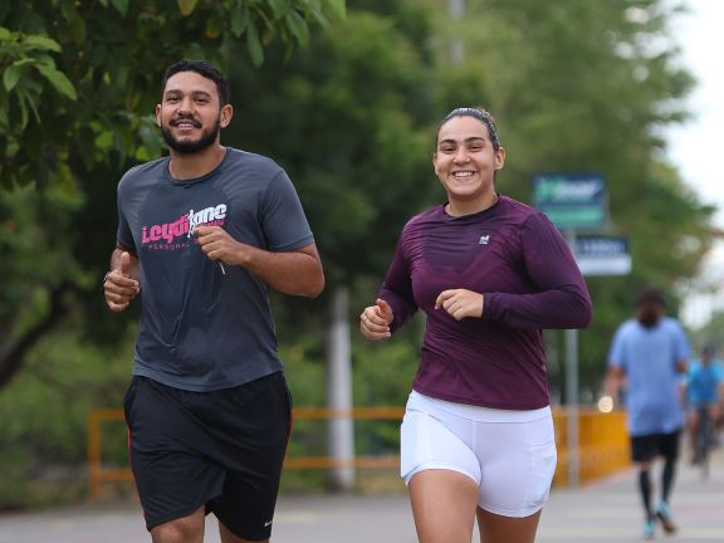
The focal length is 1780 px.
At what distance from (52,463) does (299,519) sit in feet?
25.7

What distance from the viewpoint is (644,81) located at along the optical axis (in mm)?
38858

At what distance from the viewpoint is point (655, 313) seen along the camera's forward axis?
532 inches

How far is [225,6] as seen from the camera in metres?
7.26

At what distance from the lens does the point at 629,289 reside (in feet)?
128

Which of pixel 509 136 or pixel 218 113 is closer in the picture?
pixel 218 113

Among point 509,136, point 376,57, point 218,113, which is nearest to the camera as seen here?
point 218,113

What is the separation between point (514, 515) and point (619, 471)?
72.5ft

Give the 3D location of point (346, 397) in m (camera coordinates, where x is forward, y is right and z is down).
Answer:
(23.63, -0.21, 1.68)

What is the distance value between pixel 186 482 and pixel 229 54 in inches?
489

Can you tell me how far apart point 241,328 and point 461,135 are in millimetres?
1024

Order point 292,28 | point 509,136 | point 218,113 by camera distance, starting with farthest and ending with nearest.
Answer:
1. point 509,136
2. point 292,28
3. point 218,113

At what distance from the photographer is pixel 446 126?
6120mm

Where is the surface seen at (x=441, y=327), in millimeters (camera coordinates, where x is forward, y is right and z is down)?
(6066, 273, 191)

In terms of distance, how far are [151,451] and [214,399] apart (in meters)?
0.28

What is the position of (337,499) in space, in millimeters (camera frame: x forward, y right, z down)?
(20454, -282, 2628)

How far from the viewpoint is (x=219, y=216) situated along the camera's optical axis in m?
5.75

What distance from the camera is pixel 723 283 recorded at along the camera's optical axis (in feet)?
165

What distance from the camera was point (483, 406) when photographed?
599cm

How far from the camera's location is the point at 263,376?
584 centimetres

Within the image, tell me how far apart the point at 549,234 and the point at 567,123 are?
30.6m

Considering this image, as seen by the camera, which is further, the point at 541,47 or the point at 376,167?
the point at 541,47
